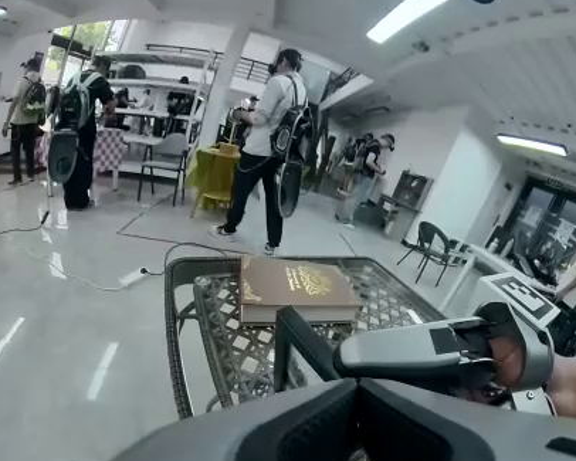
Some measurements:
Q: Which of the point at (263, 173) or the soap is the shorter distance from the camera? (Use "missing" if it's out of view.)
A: missing
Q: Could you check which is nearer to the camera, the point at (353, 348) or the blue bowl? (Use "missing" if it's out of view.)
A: missing
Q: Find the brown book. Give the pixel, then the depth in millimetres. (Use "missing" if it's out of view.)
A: (295, 287), 374 mm
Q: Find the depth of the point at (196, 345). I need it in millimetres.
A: 302
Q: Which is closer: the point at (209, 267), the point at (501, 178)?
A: point at (209, 267)
